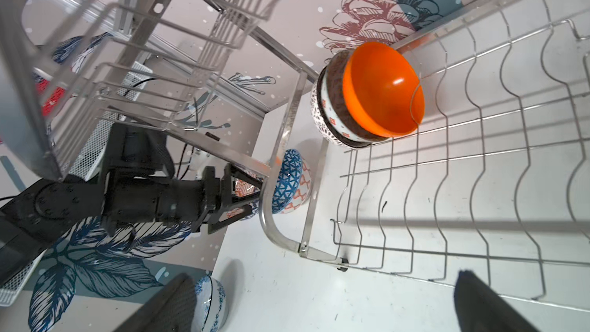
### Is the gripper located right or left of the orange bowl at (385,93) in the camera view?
Left

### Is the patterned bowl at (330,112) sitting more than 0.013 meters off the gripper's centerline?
Yes

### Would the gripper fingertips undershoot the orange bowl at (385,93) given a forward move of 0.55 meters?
No

